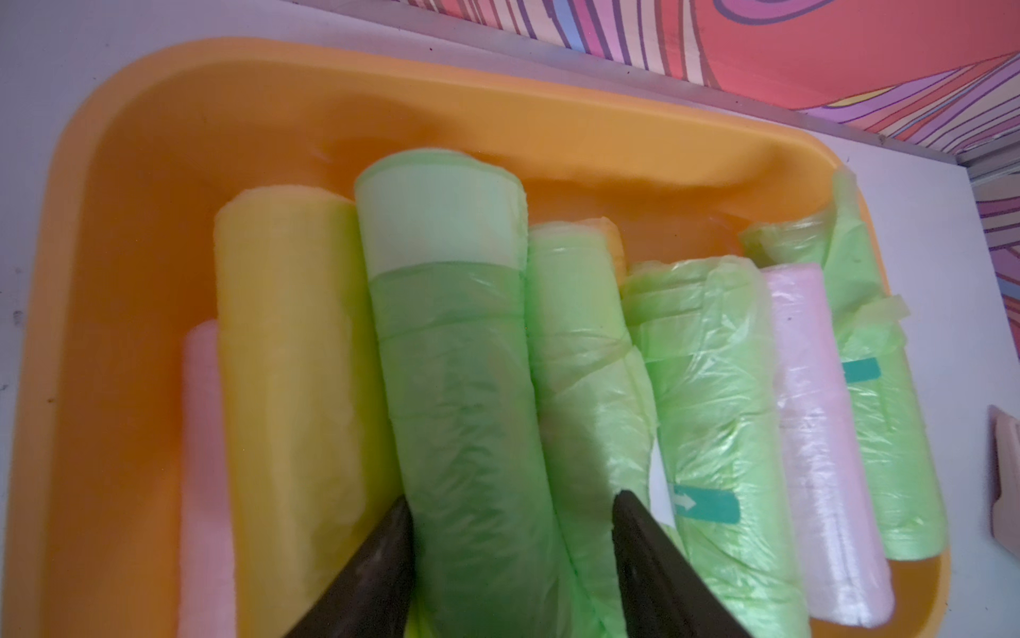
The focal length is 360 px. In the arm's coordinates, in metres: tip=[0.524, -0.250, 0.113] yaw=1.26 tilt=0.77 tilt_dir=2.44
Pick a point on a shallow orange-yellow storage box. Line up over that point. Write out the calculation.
Shallow orange-yellow storage box: at (218, 118)
Going straight down, the gripper lands at: (511, 515)
Offset right in the picture ≈ -0.094 m
Offset up in the picture ≈ 0.116 m
Picture right, in the arm's axes = (cos(yaw), sin(yaw)) = (cos(1.26), sin(1.26)) = (0.306, 0.952)
Picture up, in the arm's axes = (-sin(yaw), cos(yaw)) = (-0.952, 0.306)
Move = offset right × picture right + offset up × picture up = -0.094 × (0.306, 0.952) + 0.116 × (-0.952, 0.306) = (-0.139, -0.054) m
Goal = tip + move = (0.524, -0.250) + (-0.139, -0.054) = (0.385, -0.304) m
Distance to move = √((-0.139)² + (-0.054)²) = 0.149 m
Already lined up (within 0.02 m)? 0.149 ≥ 0.02, so no
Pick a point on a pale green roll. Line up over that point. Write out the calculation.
Pale green roll: at (593, 386)
Going straight down, the gripper lands at: (511, 515)
Offset right in the picture ≈ 0.024 m
Offset up in the picture ≈ 0.032 m
Picture right, in the arm's axes = (cos(yaw), sin(yaw)) = (cos(1.26), sin(1.26)) = (0.306, 0.952)
Picture up, in the arm's axes = (-sin(yaw), cos(yaw)) = (-0.952, 0.306)
Move = offset right × picture right + offset up × picture up = 0.024 × (0.306, 0.952) + 0.032 × (-0.952, 0.306) = (-0.023, 0.033) m
Goal = tip + move = (0.524, -0.250) + (-0.023, 0.033) = (0.501, -0.217) m
Distance to move = √((-0.023)² + 0.033²) = 0.040 m
Already lined up (within 0.02 m)? 0.040 ≥ 0.02, so no
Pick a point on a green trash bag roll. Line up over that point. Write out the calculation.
Green trash bag roll: at (696, 307)
Going straight down, the gripper lands at: (511, 515)
Offset right in the picture ≈ 0.067 m
Offset up in the picture ≈ 0.058 m
Picture right, in the arm's axes = (cos(yaw), sin(yaw)) = (cos(1.26), sin(1.26)) = (0.306, 0.952)
Picture up, in the arm's axes = (-sin(yaw), cos(yaw)) = (-0.952, 0.306)
Move = offset right × picture right + offset up × picture up = 0.067 × (0.306, 0.952) + 0.058 × (-0.952, 0.306) = (-0.035, 0.082) m
Goal = tip + move = (0.524, -0.250) + (-0.035, 0.082) = (0.489, -0.168) m
Distance to move = √((-0.035)² + 0.082²) = 0.089 m
Already lined up (within 0.02 m)? 0.089 ≥ 0.02, so no
